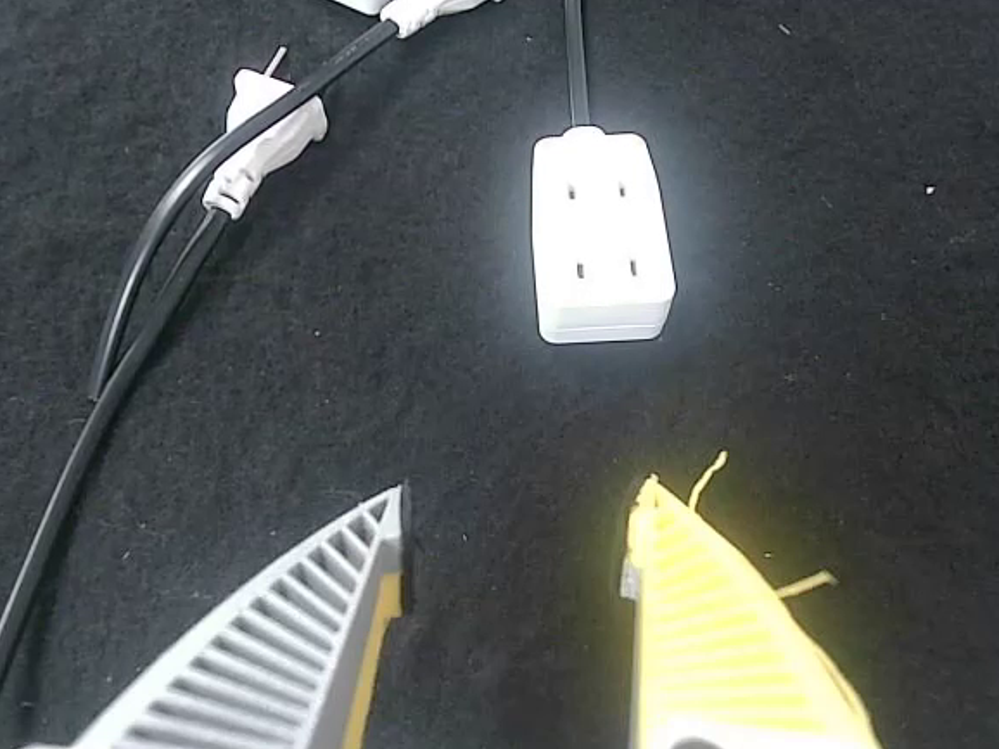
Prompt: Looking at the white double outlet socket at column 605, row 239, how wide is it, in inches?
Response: About 1.2 inches, judging by the image.

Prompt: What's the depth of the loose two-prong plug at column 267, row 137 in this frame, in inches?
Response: Roughly 7.7 inches.

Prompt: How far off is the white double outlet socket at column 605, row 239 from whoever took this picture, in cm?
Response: 17.6 centimeters or so.

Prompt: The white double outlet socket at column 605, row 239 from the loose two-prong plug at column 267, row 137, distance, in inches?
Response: 3.5 inches or so.

